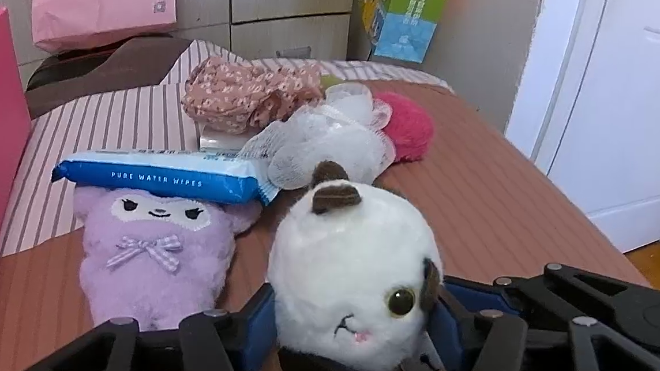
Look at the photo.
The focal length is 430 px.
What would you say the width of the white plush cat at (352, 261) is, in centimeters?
5.9
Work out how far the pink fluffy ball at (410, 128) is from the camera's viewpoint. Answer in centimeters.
28.6
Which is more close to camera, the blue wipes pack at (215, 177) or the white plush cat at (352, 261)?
white plush cat
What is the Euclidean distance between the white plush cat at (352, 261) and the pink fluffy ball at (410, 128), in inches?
6.7
